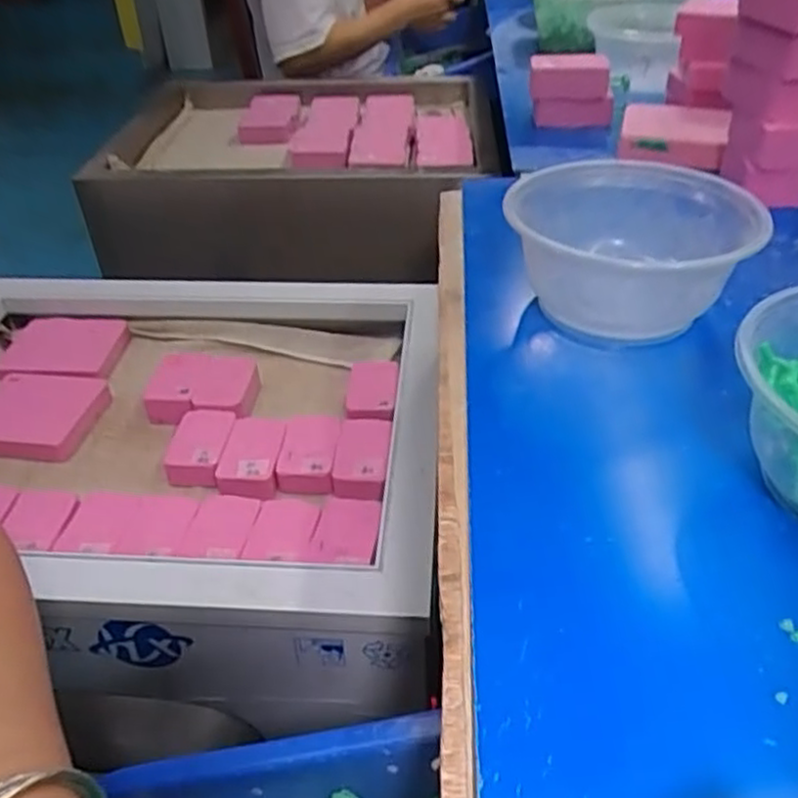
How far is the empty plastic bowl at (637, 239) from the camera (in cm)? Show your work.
Edge pixels: (507, 222), (773, 222)
True span ≈ 14.9 cm
Span in pixels = 773 - 507 = 266 px
Focal length ≈ 730 px
Depth = focal length × true span / span in pixels = 730 × 14.9 / 266 = 40.9 cm
